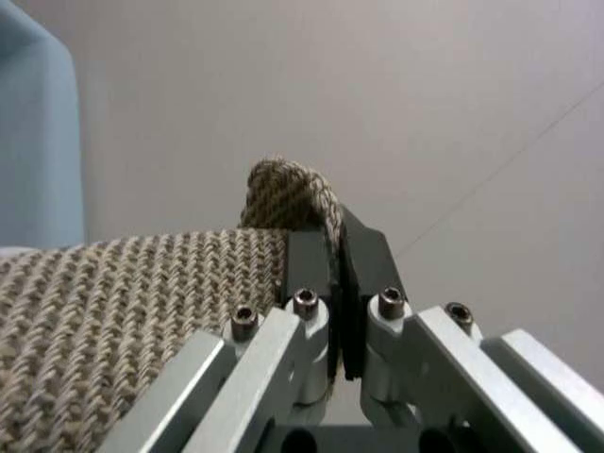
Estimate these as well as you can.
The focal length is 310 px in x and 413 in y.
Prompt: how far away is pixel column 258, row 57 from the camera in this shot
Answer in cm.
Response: 97.9

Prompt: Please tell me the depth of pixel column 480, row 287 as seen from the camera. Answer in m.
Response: 0.607

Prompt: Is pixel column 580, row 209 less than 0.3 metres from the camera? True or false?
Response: False.

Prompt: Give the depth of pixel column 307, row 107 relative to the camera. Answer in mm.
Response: 858

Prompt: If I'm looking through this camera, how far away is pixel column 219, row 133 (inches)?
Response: 35.6

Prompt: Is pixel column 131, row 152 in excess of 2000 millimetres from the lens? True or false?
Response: False.

